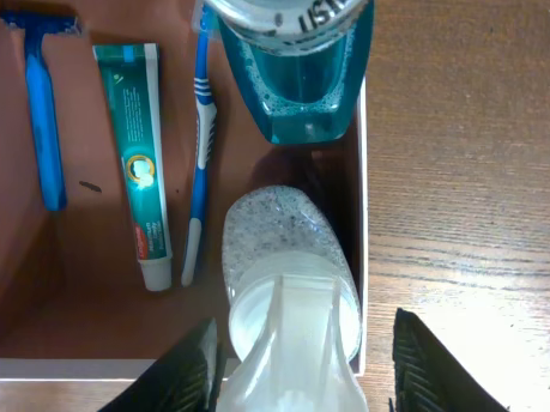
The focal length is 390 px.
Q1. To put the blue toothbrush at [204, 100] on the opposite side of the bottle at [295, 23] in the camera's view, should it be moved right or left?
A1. right

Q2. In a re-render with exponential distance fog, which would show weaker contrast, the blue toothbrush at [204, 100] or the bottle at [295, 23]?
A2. the blue toothbrush

